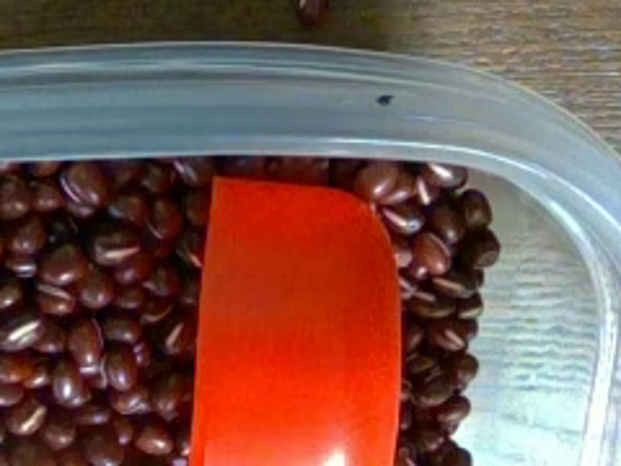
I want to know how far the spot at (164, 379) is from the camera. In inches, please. 5.2 in
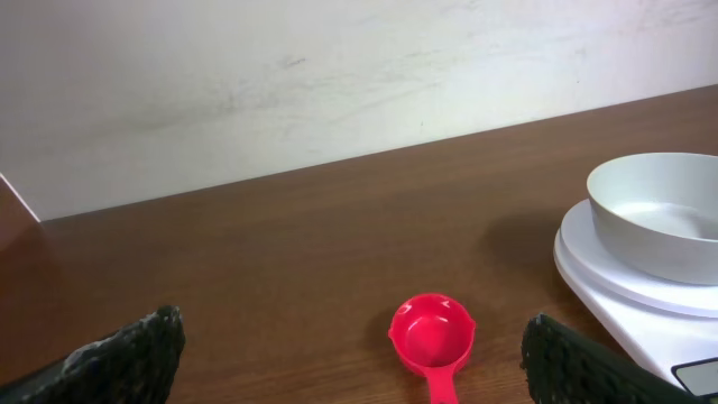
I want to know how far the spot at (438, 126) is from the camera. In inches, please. 24.1 in
